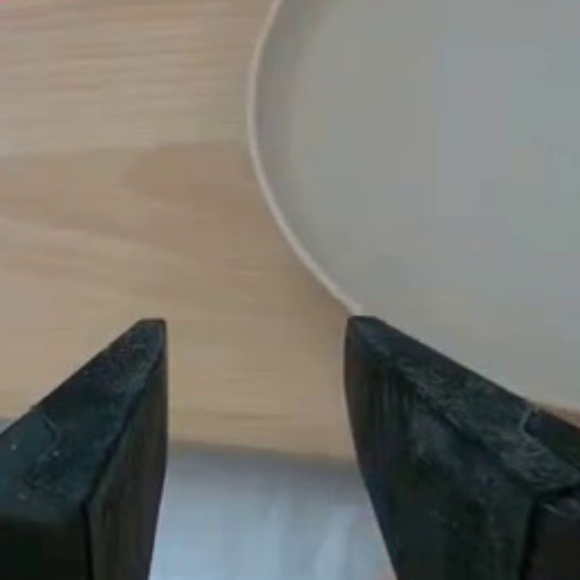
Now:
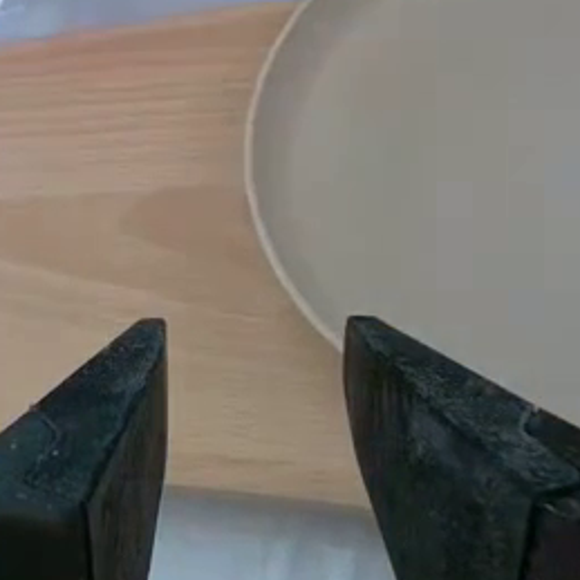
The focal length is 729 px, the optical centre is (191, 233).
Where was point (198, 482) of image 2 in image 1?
[197, 437]
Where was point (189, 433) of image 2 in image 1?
[189, 388]
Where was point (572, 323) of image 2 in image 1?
[579, 279]
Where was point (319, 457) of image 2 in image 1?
[320, 412]
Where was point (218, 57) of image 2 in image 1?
[221, 10]
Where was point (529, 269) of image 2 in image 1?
[537, 225]
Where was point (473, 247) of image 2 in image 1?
[480, 203]
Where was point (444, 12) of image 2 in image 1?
out of view
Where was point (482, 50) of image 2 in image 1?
[493, 3]
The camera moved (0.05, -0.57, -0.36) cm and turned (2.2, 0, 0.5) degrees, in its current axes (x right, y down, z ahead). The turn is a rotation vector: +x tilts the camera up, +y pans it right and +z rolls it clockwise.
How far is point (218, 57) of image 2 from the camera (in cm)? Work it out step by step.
Same point in image 1: (221, 10)
Lens distortion: small
Corrected for the turn = (221, 10) rotated by (-2.2, 0, -0.5) degrees = (219, 40)
Parallax in y = 40 − 57 = -17 px
Pixels from centre = 40 − 233 = -193 px
Depth = (focal length × move down − pixels from centre × move ahead) ÷ parallax = (729 × (-0.57) − (-193) × (-0.36)) ÷ (-17) = (-415.53 − 69.48) ÷ (-17) = -485.01 ÷ (-17) = 28.5 cm
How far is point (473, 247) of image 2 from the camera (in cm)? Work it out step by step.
Same point in image 1: (480, 203)
Lens distortion: small
Corrected for the turn = (480, 203) rotated by (-2.2, 0, -0.5) degrees = (480, 228)
Parallax in y = 228 − 247 = -19 px
Pixels from centre = 228 − 233 = -5 px
Depth = (focal length × move down − pixels from centre × move ahead) ÷ parallax = (729 × (-0.57) − (-5) × (-0.36)) ÷ (-19) = (-415.53 − 1.8) ÷ (-19) = -417.33 ÷ (-19) = 22.0 cm
